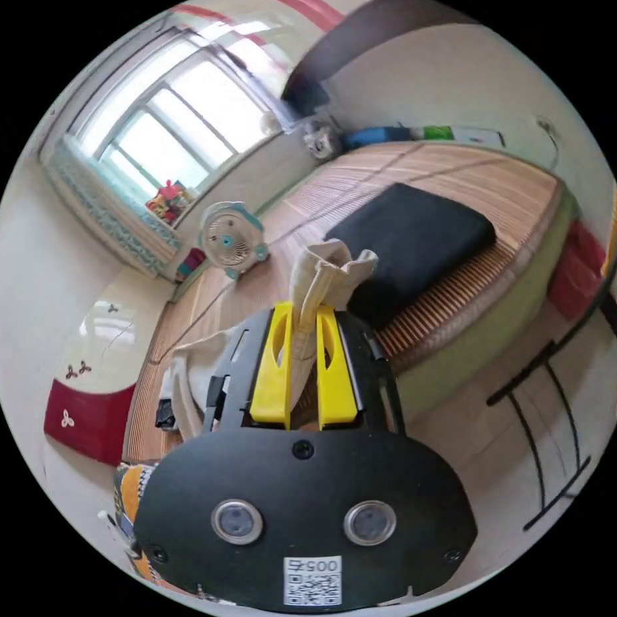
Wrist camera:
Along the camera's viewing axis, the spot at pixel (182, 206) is one hundred fifty-eight centimetres out.
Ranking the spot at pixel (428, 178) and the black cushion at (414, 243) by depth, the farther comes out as the spot at pixel (428, 178).
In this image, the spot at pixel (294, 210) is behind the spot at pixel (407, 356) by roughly seventy-seven centimetres.
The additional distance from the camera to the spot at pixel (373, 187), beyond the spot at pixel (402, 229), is twenty-six centimetres.
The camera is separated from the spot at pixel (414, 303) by thirty-five centimetres.
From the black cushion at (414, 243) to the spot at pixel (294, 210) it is ninety-one centimetres.
